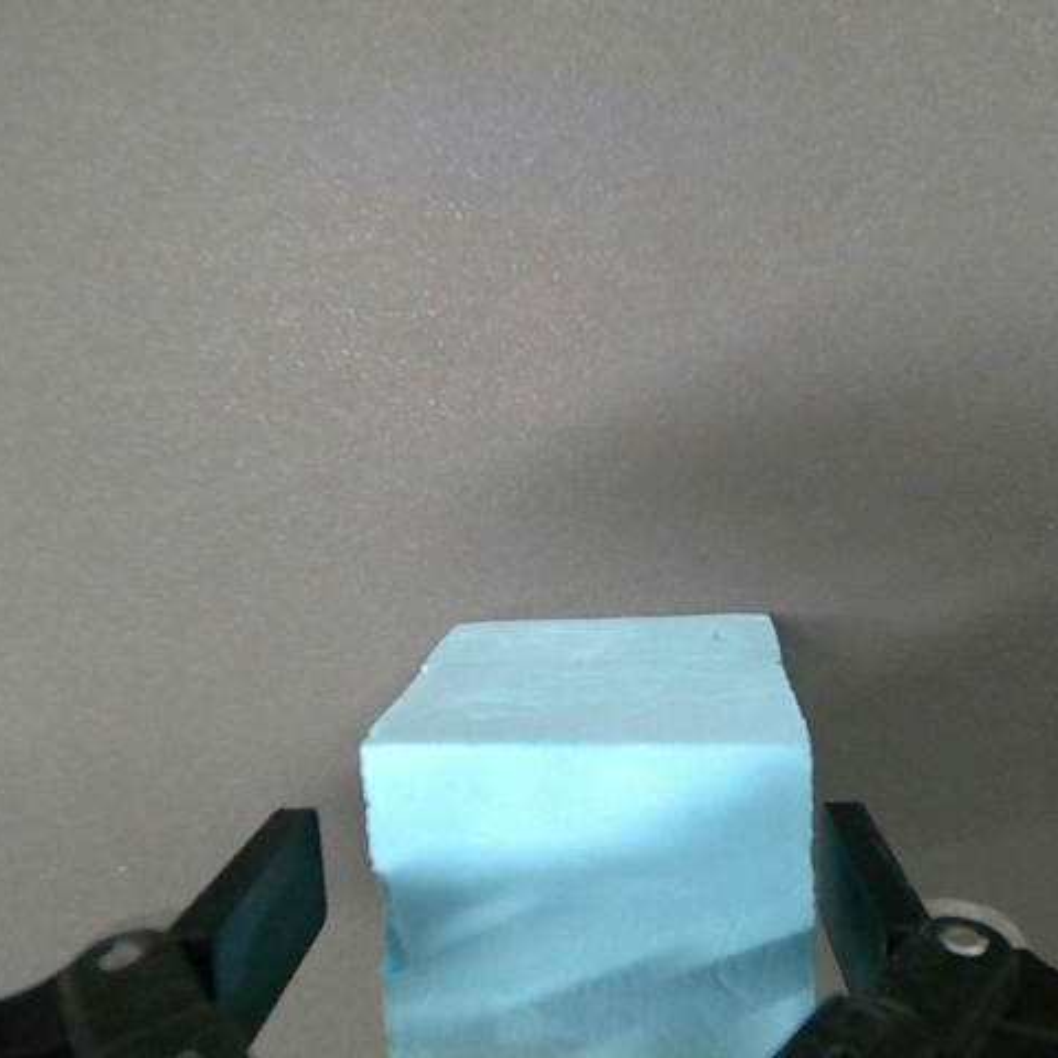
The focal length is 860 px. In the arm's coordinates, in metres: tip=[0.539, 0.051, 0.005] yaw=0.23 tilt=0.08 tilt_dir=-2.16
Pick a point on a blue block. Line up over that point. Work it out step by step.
Blue block: at (589, 787)
Spot straight below the gripper: (574, 861)
Offset right in the picture ≈ 0.009 m
Offset up in the picture ≈ 0.038 m
Picture right, in the arm's axes = (cos(yaw), sin(yaw)) = (cos(0.23), sin(0.23)) = (0.974, 0.228)
Picture up, in the arm's axes = (-sin(yaw), cos(yaw)) = (-0.228, 0.974)
Move = offset right × picture right + offset up × picture up = 0.009 × (0.974, 0.228) + 0.038 × (-0.228, 0.974) = (0.000, 0.039) m
Goal = tip + move = (0.539, 0.051) + (0.000, 0.039) = (0.539, 0.090) m
Length of the move = √(0.000² + 0.039²) = 0.039 m
Lined up before moving (within 0.02 m)? 0.039 ≥ 0.02, so no
